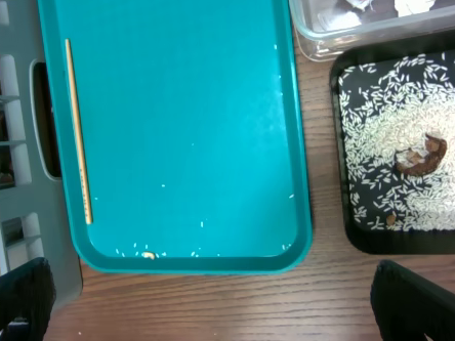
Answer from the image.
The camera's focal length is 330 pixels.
Looking down the gripper's axis, the fingertips are behind the black tray at 348,218 by twenty-one centimetres.
To reach the black tray at 348,218, the hand has to go right.
